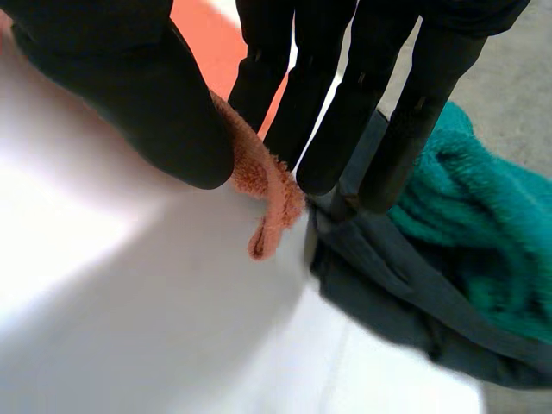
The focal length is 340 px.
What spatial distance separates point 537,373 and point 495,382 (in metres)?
0.028

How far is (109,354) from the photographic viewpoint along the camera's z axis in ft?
0.469

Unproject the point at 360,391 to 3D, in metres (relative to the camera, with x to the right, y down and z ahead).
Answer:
(0.051, 0.111, 0.200)

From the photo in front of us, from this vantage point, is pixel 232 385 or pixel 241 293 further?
pixel 241 293

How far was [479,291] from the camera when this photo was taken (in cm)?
21.7

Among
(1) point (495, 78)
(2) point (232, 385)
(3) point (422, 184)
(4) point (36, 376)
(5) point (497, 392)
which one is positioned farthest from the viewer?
(1) point (495, 78)

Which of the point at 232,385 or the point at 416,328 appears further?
the point at 416,328

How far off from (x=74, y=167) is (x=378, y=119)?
25.1cm

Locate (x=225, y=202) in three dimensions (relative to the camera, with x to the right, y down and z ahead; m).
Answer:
(-0.033, -0.001, 0.236)

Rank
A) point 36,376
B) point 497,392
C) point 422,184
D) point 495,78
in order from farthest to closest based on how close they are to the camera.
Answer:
point 495,78 > point 497,392 > point 422,184 > point 36,376

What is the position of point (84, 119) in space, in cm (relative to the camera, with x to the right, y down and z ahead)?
(-11.9, -5.4, 21.3)

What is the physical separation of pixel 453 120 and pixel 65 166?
30.5 centimetres

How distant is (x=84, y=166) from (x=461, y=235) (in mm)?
226

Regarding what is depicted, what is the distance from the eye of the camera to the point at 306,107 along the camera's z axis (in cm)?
13.0

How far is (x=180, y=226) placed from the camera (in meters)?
0.203

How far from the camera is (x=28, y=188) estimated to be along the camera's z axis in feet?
0.548

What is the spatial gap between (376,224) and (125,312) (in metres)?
0.138

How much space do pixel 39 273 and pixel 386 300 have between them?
190 mm

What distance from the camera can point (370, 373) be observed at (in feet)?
0.691

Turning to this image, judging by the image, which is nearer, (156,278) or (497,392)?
(156,278)

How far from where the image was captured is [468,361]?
0.237 metres

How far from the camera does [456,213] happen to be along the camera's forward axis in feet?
0.638

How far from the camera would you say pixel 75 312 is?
0.477 ft
